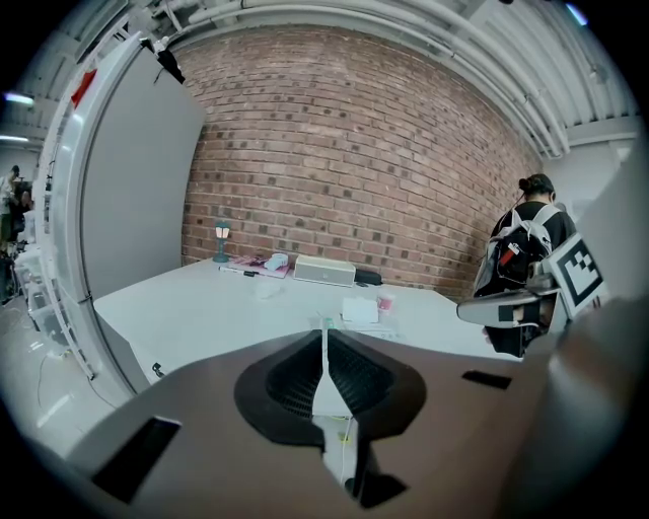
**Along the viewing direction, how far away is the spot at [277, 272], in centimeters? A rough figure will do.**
About 58 cm

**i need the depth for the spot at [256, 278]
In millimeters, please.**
About 533 mm

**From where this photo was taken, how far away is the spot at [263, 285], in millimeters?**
About 411 mm

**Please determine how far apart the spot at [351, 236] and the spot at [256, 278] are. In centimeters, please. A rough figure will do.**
About 46 cm

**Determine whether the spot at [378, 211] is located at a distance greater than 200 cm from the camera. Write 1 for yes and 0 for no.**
0

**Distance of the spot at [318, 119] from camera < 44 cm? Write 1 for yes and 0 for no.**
0

